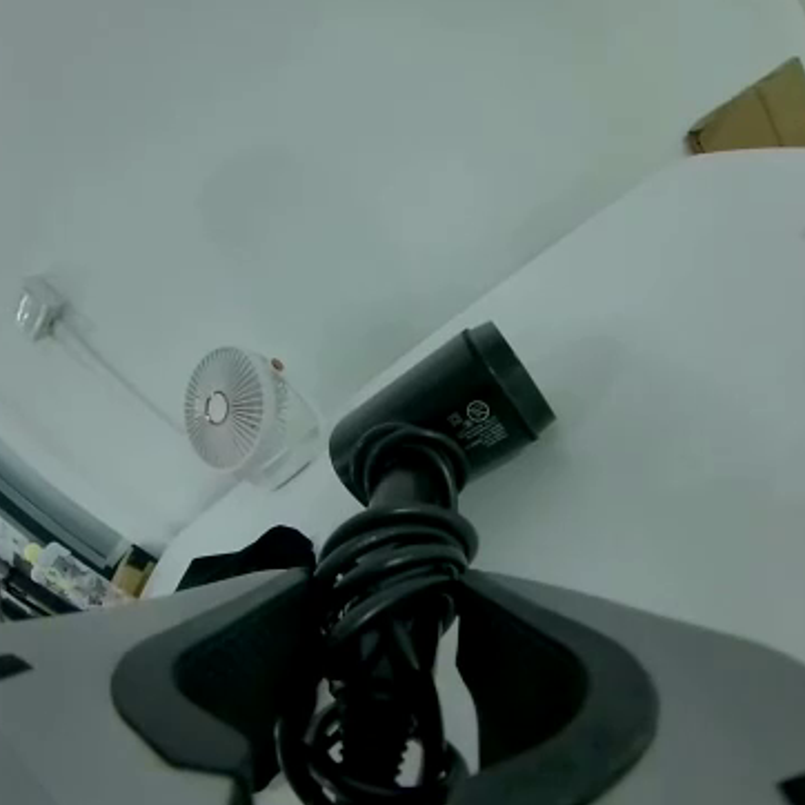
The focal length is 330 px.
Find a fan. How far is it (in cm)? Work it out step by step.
Pixel: (247, 421)
Edge pixels: (233, 473), (271, 361)
Span in the image = √((271 - 233)² + (473 - 361)²) = 118 px
Physical span ≈ 13.4 cm
Distance from the camera = focal length · physical span / span in the image = 330 · 13.4 / 118 = 37.5 cm
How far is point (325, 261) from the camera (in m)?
0.470
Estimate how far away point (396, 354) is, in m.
0.548
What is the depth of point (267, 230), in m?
0.439
